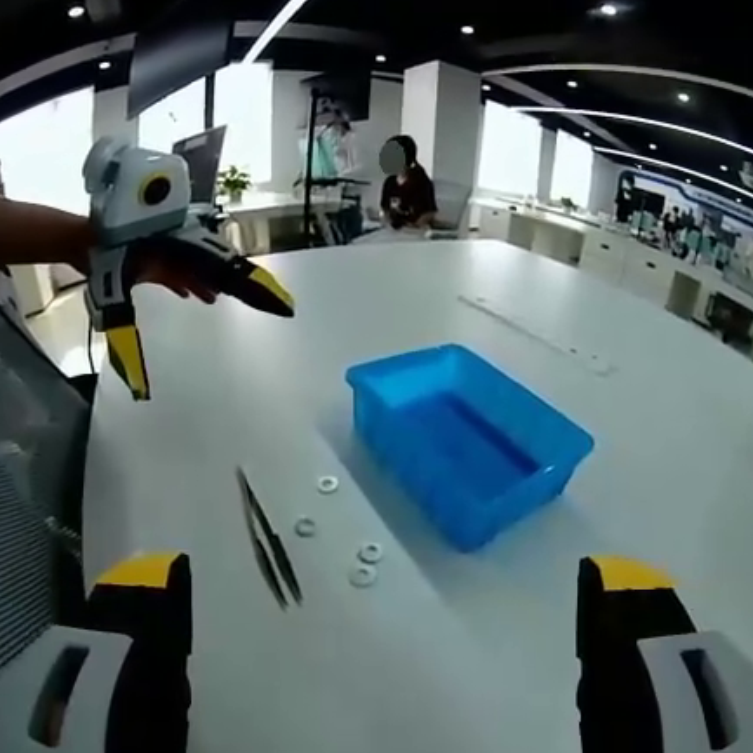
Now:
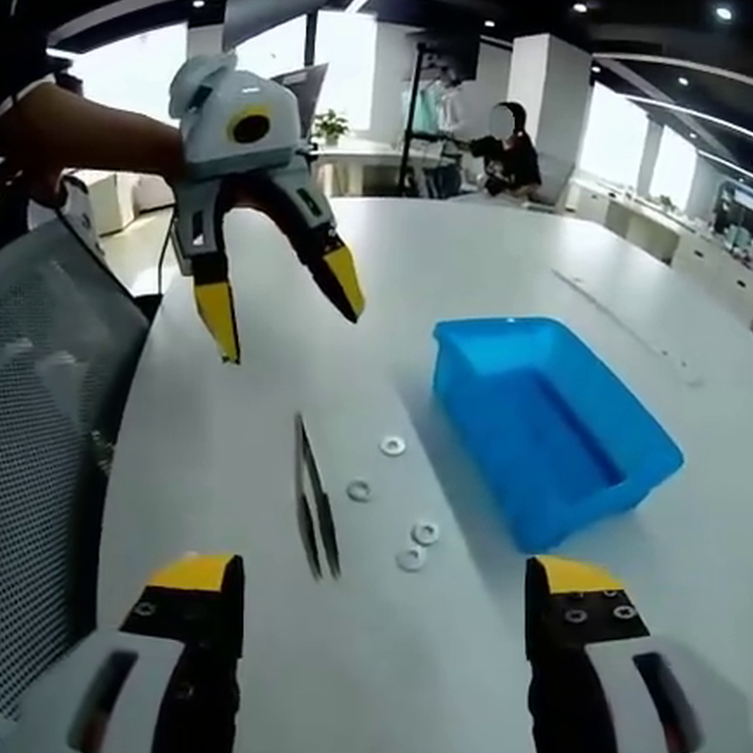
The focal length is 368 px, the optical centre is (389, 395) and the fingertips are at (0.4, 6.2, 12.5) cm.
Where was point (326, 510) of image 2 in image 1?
[280, 548]
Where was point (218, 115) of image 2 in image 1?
[128, 184]
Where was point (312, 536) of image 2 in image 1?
[271, 572]
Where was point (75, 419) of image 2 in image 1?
[33, 507]
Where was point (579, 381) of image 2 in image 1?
[489, 395]
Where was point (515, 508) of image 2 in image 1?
[446, 517]
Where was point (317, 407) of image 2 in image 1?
[254, 461]
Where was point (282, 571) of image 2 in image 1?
[251, 605]
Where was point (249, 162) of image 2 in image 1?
[154, 225]
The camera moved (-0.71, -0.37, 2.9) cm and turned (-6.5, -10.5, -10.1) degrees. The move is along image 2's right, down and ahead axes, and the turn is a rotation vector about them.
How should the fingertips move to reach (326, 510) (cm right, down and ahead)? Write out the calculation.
In image 1: (280, 548)
Lens distortion: too large to triangulate
Depth ≈ 20.0 cm
Right of the camera ≈ -3.6 cm
Down from the camera ≈ 6.5 cm
From the fingertips = (right, down, depth) − fingertips = (-3.6, 6.5, 20.0) − (0.4, 6.2, 12.5) = (-4.0, 0.3, 7.5) cm
Would the fingertips close on that exact spot? no
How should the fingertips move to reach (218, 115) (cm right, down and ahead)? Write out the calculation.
In image 1: (128, 184)
Lens distortion: too large to triangulate
Depth ≈ 14.6 cm
Right of the camera ≈ -9.7 cm
Down from the camera ≈ -15.8 cm
From the fingertips = (right, down, depth) − fingertips = (-9.7, -15.8, 14.6) − (0.4, 6.2, 12.5) = (-10.1, -22.0, 2.1) cm
Would the fingertips close on that exact spot? no
